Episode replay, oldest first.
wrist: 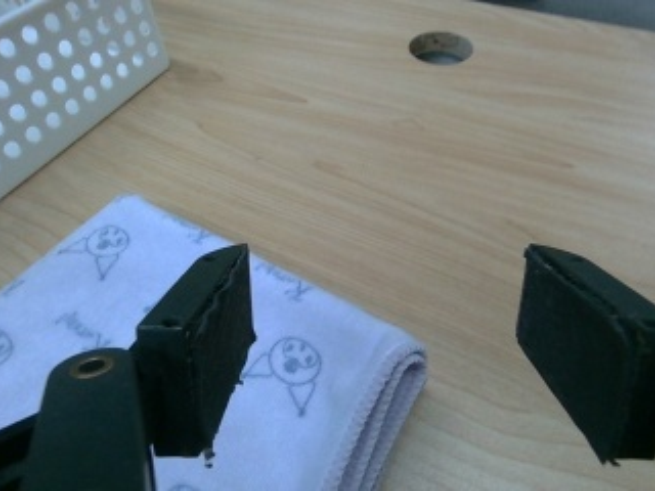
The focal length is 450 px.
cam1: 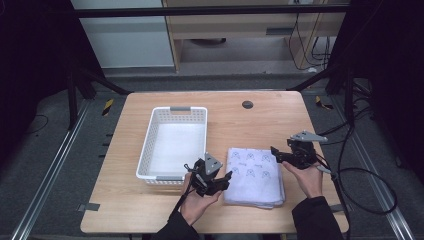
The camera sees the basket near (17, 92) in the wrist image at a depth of twenty-five centimetres.
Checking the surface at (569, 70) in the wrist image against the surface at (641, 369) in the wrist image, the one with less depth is the surface at (641, 369) in the wrist image.
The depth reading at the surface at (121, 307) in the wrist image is eighteen centimetres.
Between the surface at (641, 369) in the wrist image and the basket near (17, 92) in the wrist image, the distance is thirty-one centimetres.
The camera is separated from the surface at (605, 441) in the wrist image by seven centimetres.
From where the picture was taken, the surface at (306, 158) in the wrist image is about twenty-seven centimetres away.
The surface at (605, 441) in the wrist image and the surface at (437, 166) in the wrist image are twenty-one centimetres apart.
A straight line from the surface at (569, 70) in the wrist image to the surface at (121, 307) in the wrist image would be thirty-two centimetres long.
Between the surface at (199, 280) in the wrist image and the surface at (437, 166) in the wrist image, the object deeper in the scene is the surface at (437, 166) in the wrist image.
